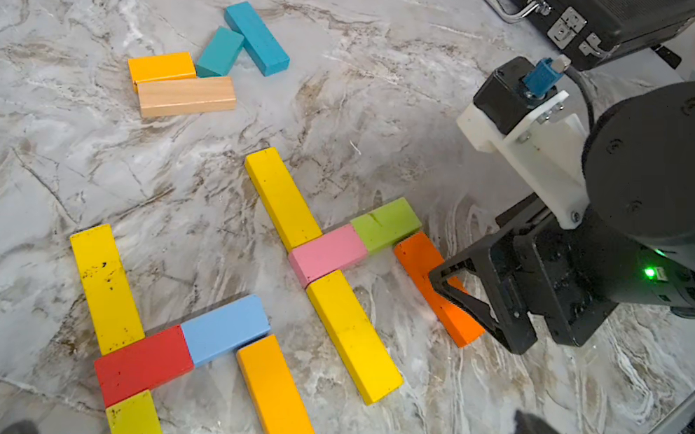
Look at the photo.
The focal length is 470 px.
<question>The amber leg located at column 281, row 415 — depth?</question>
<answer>32.3 cm</answer>
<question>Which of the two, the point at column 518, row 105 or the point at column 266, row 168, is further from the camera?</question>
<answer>The point at column 266, row 168</answer>
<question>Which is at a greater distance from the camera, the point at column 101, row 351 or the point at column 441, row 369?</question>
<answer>The point at column 441, row 369</answer>
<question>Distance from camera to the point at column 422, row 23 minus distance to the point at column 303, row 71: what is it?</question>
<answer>9.2 cm</answer>
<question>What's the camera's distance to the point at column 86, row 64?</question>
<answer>41.1 cm</answer>
